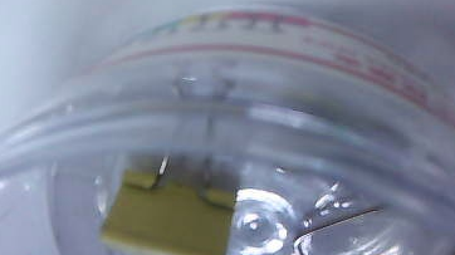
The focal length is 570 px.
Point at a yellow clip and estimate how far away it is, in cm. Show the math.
Location: (169, 220)
Opposite edges: (115, 198), (229, 231)
Span in pixels = √((229 − 115)² + (231 − 198)²) = 119 px
Real span ≈ 2.4 cm
Distance = focal length × real span / span in pixels = 570 × 2.4 / 119 = 11.5 cm
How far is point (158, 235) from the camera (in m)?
0.11
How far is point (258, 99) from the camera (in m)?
0.11
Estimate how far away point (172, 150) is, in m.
0.12
